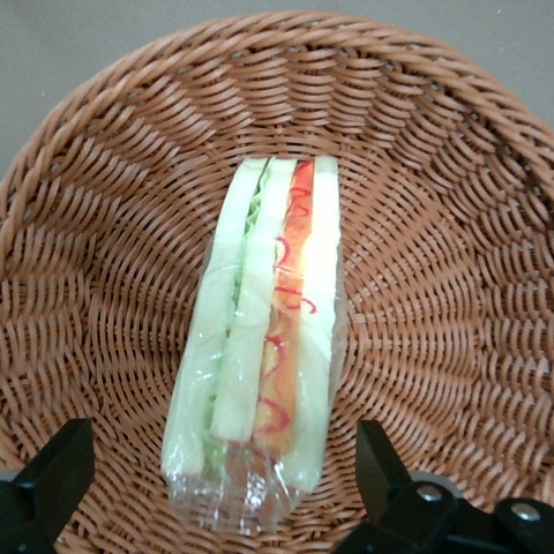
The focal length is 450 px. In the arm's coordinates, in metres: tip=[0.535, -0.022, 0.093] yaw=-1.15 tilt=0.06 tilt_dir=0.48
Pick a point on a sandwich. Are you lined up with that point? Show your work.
Sandwich: pixel (264, 335)
Going straight down, the gripper lands at: (228, 426)
Offset right in the picture ≈ 0.013 m
Offset up in the picture ≈ 0.036 m
Picture right, in the arm's axes = (cos(yaw), sin(yaw)) = (cos(-1.15), sin(-1.15)) = (0.408, -0.913)
Picture up, in the arm's axes = (-sin(yaw), cos(yaw)) = (0.913, 0.408)
Move = offset right · picture right + offset up · picture up = 0.013 · (0.408, -0.913) + 0.036 · (0.913, 0.408) = (0.038, 0.003) m
Target = tip + move = (0.535, -0.022) + (0.038, 0.003) = (0.573, -0.019) m
Length of the move = √(0.038² + 0.003²) = 0.038 m
Lined up (within 0.02 m)? 0.038 ≥ 0.02, so no
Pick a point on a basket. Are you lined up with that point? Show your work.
Basket: pixel (75, 266)
Going straight down, the gripper lands at: (228, 426)
Offset right in the picture ≈ -0.085 m
Offset up in the picture ≈ 0.055 m
Picture right, in the arm's axes = (cos(yaw), sin(yaw)) = (cos(-1.15), sin(-1.15)) = (0.408, -0.913)
Picture up, in the arm's axes = (-sin(yaw), cos(yaw)) = (0.913, 0.408)
Move = offset right · picture right + offset up · picture up = -0.085 · (0.408, -0.913) + 0.055 · (0.913, 0.408) = (0.016, 0.100) m
Target = tip + move = (0.535, -0.022) + (0.016, 0.100) = (0.551, 0.078) m
Length of the move = √(0.016² + 0.100²) = 0.101 m
Lined up (within 0.02 m)? 0.101 ≥ 0.02, so no
